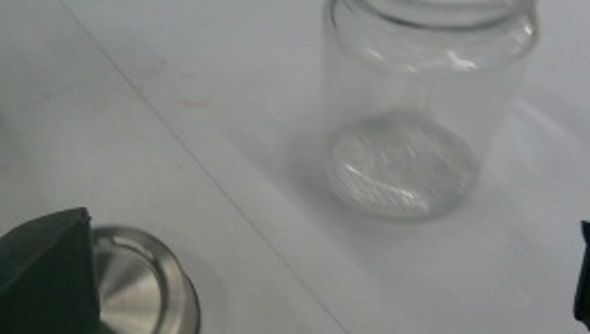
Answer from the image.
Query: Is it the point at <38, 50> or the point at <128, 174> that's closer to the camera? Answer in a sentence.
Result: In this photo, of the point at <38, 50> and the point at <128, 174>, the one closer to the camera is the point at <128, 174>.
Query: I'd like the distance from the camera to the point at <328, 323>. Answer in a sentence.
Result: The distance from the camera to the point at <328, 323> is 18.4 centimetres.
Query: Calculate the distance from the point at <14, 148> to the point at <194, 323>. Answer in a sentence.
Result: A straight line from the point at <14, 148> to the point at <194, 323> would be 14.7 centimetres long.
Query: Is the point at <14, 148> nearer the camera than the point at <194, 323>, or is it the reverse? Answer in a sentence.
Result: Between the point at <14, 148> and the point at <194, 323>, the one more in the foreground is the point at <194, 323>.
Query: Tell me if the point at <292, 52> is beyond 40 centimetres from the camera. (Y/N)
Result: N.
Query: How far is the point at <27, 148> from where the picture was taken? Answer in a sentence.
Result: The range from the camera to the point at <27, 148> is 25.1 centimetres.
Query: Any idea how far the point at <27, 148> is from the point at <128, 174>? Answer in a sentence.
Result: The distance from the point at <27, 148> to the point at <128, 174> is 6.0 centimetres.
